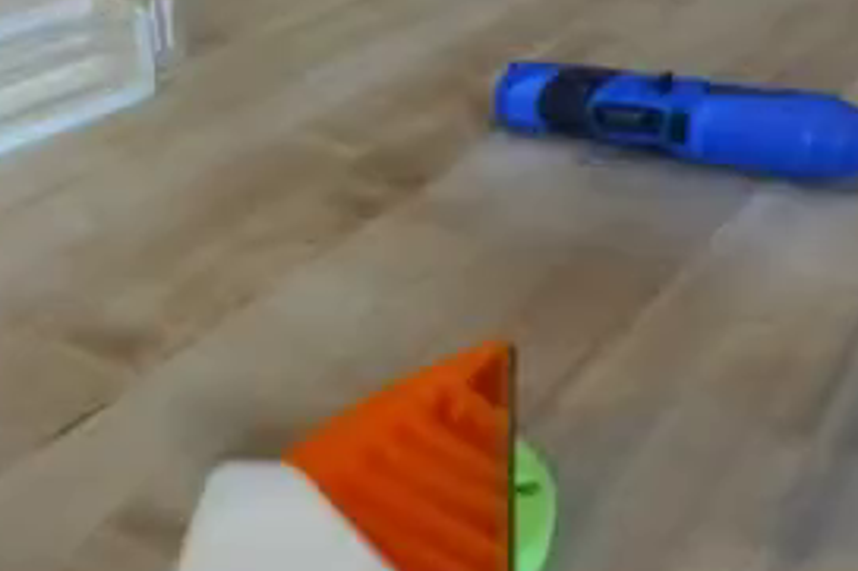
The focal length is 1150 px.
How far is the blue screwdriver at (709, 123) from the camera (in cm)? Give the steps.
Physical size ≈ 4.2 cm
Edges: (705, 162), (715, 84)
Apparent size = √((715 - 705)² + (162 - 84)²) = 79 px
Distance = focal length · physical size / apparent size = 1150 · 4.2 / 79 = 61.1 cm
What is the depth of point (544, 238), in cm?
56.1
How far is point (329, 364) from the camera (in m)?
0.470
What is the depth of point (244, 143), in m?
0.614
